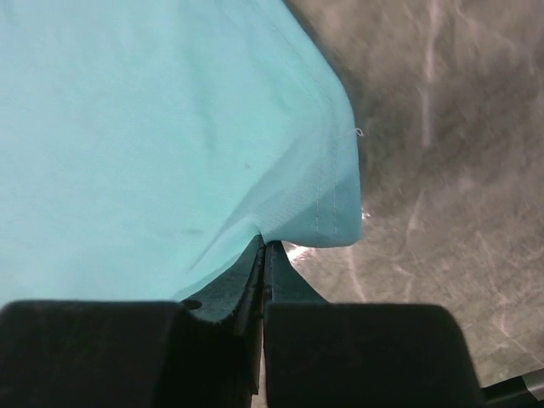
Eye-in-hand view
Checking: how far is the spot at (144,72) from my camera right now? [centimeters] It's roughly 18.6 centimeters from the lens.
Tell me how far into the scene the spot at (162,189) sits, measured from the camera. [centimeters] Its depth is about 21.2 centimeters.
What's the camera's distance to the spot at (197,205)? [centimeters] Depth: 20.9 centimeters.
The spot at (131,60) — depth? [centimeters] I'd estimate 18.6 centimeters.
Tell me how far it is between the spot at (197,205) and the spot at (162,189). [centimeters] Just about 2.5 centimeters.
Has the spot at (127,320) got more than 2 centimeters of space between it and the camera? Yes
